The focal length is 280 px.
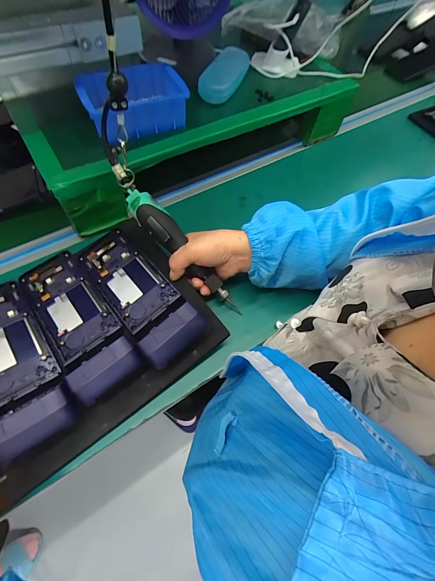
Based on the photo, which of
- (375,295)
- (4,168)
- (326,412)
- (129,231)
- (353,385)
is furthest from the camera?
(4,168)

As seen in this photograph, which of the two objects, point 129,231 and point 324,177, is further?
point 324,177

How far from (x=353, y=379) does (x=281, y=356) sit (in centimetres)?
5.8

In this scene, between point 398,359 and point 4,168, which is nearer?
point 398,359

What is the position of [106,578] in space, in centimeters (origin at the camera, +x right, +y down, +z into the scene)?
(-31.7, 82.4, 80.3)

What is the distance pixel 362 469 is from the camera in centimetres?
11.8

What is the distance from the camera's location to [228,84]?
471 mm

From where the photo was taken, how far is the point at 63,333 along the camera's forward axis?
36.9cm

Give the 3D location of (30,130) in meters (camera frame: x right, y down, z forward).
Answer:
(-0.282, -0.241, 0.425)

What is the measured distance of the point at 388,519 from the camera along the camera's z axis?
0.107 meters

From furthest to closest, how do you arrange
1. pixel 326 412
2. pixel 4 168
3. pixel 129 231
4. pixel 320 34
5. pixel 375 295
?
pixel 320 34 → pixel 4 168 → pixel 129 231 → pixel 375 295 → pixel 326 412

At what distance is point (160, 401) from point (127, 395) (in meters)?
0.043

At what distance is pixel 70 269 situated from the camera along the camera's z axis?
16.25 inches

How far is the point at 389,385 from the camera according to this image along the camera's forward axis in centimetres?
15.8

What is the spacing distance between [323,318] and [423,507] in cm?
16.5

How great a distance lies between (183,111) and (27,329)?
40.6cm

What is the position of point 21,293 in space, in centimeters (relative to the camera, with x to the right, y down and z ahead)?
(-27.2, 0.4, 39.0)

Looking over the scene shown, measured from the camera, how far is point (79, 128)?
443 millimetres

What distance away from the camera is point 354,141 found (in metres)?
0.654

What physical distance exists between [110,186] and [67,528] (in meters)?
1.010

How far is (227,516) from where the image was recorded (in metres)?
0.180

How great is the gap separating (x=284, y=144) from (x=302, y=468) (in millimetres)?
637

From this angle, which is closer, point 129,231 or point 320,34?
point 129,231
